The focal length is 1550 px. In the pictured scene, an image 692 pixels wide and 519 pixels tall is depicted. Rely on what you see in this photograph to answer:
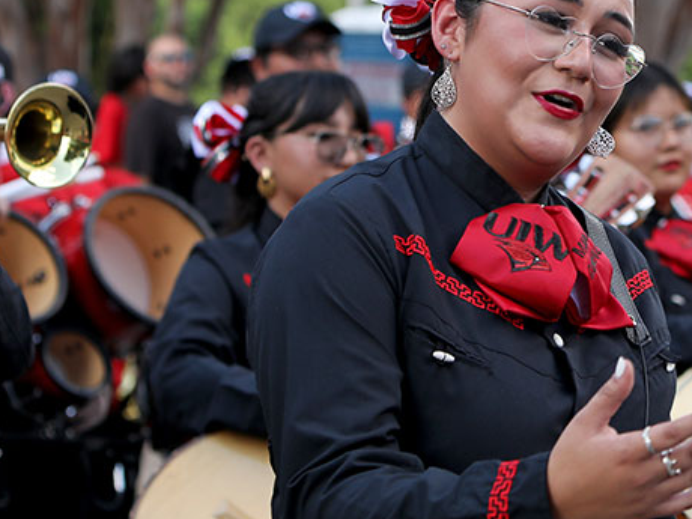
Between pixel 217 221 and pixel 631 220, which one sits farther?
pixel 217 221

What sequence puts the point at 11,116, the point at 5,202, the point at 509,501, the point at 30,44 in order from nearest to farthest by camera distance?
the point at 509,501
the point at 11,116
the point at 5,202
the point at 30,44

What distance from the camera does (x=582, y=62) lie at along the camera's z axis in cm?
238

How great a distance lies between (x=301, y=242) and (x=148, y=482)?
2088 millimetres

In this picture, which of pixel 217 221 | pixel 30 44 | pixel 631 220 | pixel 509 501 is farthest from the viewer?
pixel 30 44

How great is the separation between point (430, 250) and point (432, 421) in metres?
0.27

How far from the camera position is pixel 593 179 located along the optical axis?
15.2 ft

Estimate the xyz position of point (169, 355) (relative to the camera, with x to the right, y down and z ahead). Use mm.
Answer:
(-510, 279, 4554)

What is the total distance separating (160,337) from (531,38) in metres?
2.48

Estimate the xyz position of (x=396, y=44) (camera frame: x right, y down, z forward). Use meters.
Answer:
(0.09, -0.39, 2.83)

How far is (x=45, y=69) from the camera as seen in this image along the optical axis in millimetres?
15174

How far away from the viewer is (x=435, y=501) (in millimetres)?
2105

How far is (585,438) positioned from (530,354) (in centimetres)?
38

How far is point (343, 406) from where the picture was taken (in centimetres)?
222

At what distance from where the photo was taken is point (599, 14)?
2426 mm

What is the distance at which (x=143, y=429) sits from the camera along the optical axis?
6338 mm

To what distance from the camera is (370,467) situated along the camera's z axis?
218cm

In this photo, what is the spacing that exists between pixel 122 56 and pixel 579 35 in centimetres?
774

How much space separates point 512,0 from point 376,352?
60 cm

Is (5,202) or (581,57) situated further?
(5,202)

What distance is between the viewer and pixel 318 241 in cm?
234

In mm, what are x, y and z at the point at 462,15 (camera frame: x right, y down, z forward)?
(190, -398, 2523)

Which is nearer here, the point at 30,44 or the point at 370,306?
the point at 370,306
